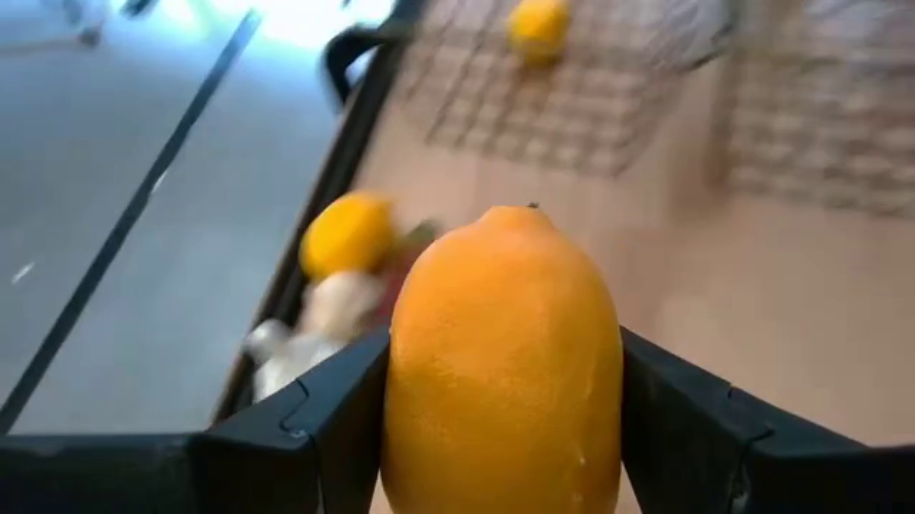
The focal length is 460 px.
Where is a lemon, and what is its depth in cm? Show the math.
Location: (499, 356)
Edges: (389, 359), (622, 359)
Span in the image = 622 - 389 = 233 px
Physical span ≈ 4.2 cm
Depth = focal length · physical span / span in the image = 460 · 4.2 / 233 = 8.3 cm
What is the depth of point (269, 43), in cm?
191.3
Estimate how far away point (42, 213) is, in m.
1.669
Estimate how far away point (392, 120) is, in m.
0.400
